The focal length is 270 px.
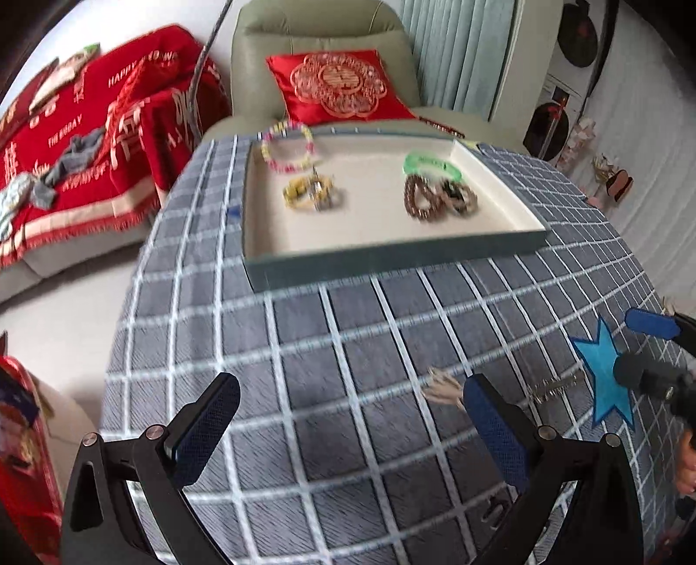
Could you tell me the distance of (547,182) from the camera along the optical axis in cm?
39.4

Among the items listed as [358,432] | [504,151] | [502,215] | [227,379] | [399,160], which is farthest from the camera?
[504,151]

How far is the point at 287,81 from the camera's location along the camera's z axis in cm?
67.5

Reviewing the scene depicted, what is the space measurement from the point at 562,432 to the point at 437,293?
0.15 m

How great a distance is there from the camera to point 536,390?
149 mm

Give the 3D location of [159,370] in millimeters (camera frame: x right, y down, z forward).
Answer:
(-130, 58, 144)

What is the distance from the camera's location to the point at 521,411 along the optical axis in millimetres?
72

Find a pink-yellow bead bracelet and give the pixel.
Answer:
(286, 145)

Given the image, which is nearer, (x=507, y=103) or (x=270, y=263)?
(x=270, y=263)

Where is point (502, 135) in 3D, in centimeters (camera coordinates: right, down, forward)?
(52.7, -51.4, 71.4)

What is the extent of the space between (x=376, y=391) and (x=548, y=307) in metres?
0.18

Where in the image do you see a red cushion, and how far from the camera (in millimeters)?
(340, 87), 682 millimeters

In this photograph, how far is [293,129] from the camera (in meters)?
0.29

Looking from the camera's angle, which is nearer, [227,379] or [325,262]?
[227,379]

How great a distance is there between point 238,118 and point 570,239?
78.8 centimetres

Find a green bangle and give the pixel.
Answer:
(430, 165)

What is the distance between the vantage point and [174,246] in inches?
8.33

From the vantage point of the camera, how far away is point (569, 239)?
0.910 ft

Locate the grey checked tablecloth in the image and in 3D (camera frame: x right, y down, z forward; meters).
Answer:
(304, 348), at (-0.027, 0.041, 0.164)

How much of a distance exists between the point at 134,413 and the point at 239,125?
657 millimetres

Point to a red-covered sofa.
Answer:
[79, 108]

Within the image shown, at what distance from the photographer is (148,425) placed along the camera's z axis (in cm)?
11.9

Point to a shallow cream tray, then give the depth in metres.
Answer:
[392,257], 0.192 metres
